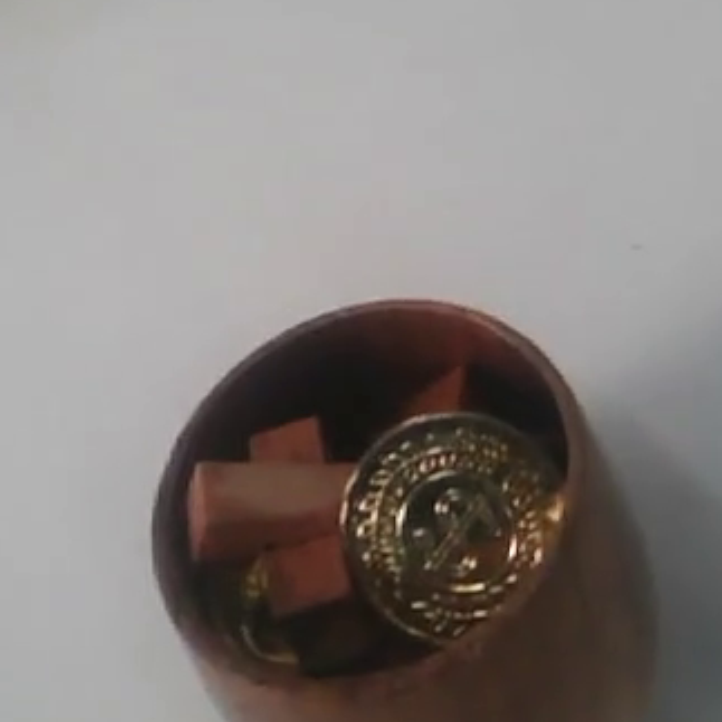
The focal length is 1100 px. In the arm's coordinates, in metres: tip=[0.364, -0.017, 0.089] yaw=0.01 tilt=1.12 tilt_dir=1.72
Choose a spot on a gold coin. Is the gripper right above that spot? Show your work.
Gold coin: at (452, 524)
Where the gripper would land: (407, 637)
Offset right in the image ~ 0.006 m
Offset up in the image ~ 0.018 m
Image right, in the arm's axes = (cos(yaw), sin(yaw)) = (cos(0.01), sin(0.01)) = (1.000, 0.010)
Image up, in the arm's axes = (-sin(yaw), cos(yaw)) = (-0.010, 1.000)
Move = offset right * image right + offset up * image up = 0.006 * (1.000, 0.010) + 0.018 * (-0.010, 1.000) = (0.006, 0.018) m
Target = tip + move = (0.364, -0.017) + (0.006, 0.018) = (0.370, 0.001) m
Length of the move = sqrt(0.006**2 + 0.018**2) = 0.019 m
Lined up (within 0.02 m)? 0.019 < 0.02, so yes
